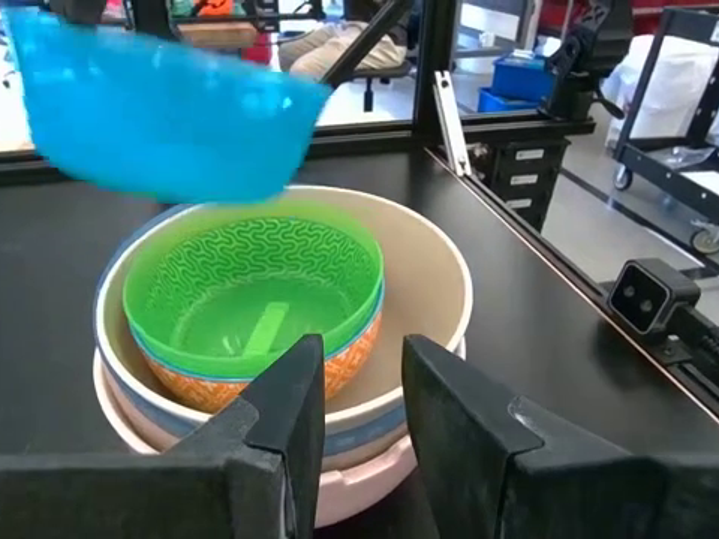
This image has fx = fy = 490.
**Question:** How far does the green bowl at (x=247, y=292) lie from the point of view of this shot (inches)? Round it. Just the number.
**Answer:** 10

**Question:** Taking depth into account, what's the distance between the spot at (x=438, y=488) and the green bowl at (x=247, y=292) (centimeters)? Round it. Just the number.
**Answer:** 19

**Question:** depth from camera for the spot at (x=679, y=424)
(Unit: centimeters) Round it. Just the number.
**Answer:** 32

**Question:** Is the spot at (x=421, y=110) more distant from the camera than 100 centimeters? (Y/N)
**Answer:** N

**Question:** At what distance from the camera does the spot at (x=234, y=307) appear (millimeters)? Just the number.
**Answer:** 253

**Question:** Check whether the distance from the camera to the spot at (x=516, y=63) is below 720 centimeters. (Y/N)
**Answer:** Y

